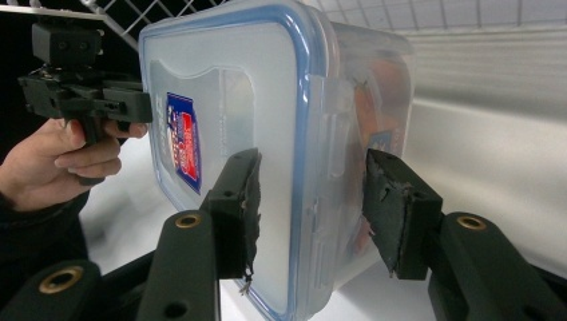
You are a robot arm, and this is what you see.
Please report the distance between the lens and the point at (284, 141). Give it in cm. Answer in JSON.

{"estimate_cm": 9.4}

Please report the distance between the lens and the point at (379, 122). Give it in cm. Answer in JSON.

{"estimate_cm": 12.0}

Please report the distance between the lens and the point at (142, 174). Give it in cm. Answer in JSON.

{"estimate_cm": 43.3}

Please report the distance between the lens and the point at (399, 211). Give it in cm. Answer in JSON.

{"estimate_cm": 7.6}

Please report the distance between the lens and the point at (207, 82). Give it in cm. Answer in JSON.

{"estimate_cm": 15.8}

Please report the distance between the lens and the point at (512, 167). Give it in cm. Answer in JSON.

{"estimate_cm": 16.1}

